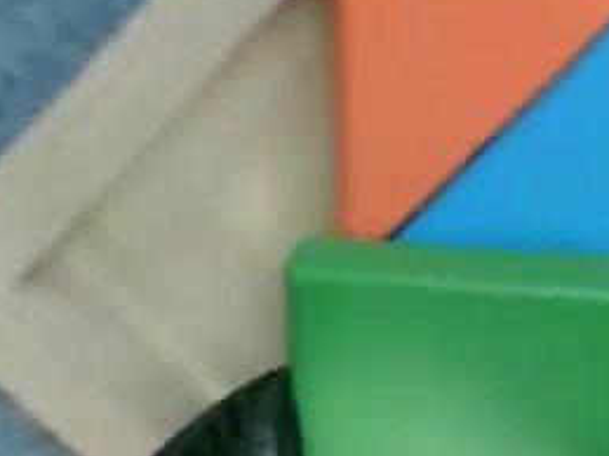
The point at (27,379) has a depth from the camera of 0.12 m.
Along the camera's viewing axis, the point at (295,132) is 0.12 m out.
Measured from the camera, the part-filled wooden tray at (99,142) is 0.11 m away.
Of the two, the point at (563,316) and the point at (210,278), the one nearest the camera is the point at (563,316).
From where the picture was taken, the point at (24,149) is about 0.12 m away.
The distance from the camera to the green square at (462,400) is 0.11 m.
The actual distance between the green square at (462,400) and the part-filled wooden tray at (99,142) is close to 0.05 m.
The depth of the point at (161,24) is 0.11 m.
